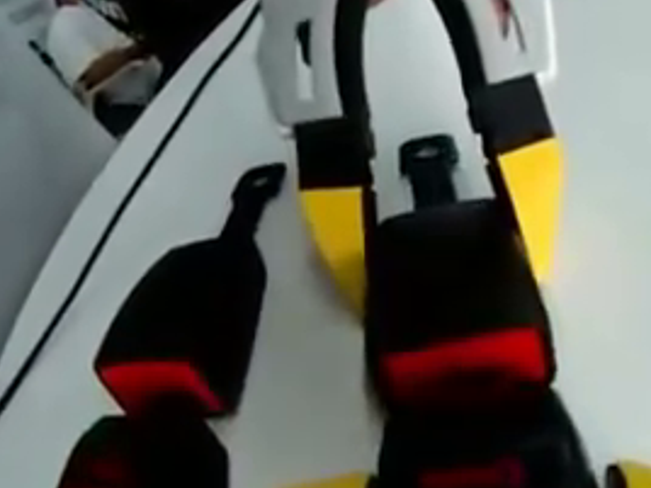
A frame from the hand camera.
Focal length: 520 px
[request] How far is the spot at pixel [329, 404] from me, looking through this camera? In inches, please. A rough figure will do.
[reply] Depth: 6 inches.
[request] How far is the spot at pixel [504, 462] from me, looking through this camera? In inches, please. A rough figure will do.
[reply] Depth: 4 inches.
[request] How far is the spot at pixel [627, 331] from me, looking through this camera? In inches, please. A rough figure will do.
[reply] Depth: 6 inches.
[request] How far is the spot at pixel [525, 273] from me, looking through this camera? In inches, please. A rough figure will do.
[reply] Depth: 5 inches.
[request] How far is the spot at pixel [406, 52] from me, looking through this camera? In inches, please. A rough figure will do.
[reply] Depth: 15 inches.
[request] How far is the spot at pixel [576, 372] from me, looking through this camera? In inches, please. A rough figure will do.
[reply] Depth: 5 inches.
